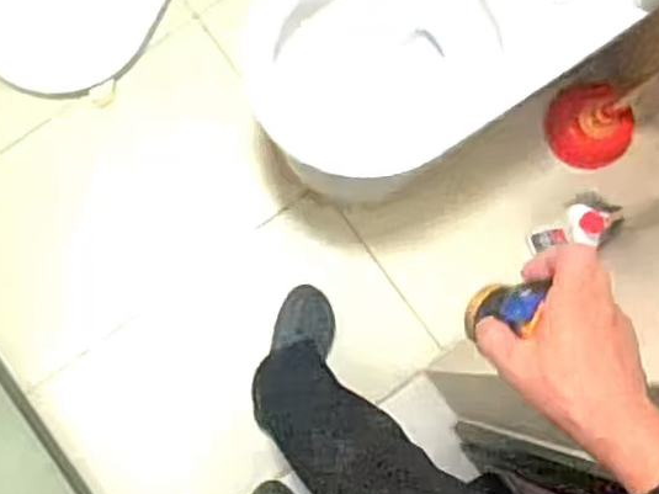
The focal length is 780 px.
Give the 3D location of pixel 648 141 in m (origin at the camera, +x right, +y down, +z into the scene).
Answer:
(0.580, -0.187, 1.510)

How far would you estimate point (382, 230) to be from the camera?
153.8 cm

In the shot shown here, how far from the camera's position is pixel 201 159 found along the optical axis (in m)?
1.494

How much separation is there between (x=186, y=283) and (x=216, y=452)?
1.037 feet

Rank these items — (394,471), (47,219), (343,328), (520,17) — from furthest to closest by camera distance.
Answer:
(343,328) > (47,219) > (520,17) > (394,471)

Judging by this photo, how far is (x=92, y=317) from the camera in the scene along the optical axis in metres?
1.364

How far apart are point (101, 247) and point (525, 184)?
82.5 cm

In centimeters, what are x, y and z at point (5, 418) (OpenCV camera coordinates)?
(-59.8, 31.6, 136.2)

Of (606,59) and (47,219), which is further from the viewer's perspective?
(606,59)

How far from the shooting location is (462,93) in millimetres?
1216

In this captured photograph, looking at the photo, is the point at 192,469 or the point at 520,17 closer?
the point at 520,17

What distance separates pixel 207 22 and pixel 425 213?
22.60 inches

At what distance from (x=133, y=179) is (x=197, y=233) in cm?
15.4

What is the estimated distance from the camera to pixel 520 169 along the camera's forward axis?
62.20 inches

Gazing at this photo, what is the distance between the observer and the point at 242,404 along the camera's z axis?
137.2 centimetres

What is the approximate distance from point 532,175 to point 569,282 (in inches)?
42.52

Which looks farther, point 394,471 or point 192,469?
point 192,469

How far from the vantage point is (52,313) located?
1356mm

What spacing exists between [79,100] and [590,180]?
100.1 cm

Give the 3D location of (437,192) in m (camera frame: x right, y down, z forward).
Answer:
(0.210, -0.102, 1.582)

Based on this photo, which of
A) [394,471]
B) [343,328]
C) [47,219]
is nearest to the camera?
[394,471]

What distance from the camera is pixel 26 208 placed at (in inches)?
52.08

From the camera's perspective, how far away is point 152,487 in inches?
53.74
